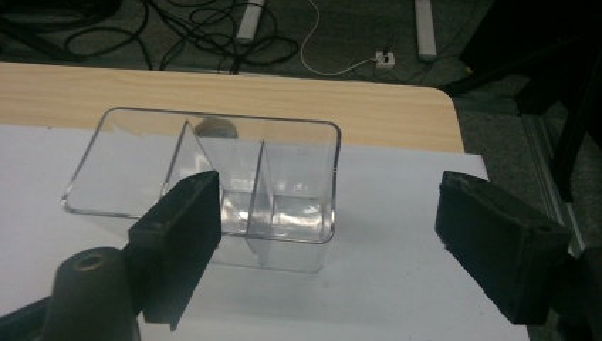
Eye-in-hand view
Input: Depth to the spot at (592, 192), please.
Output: 88.1 cm
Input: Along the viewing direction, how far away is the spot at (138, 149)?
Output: 19.6 cm
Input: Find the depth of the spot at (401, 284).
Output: 22.0 cm
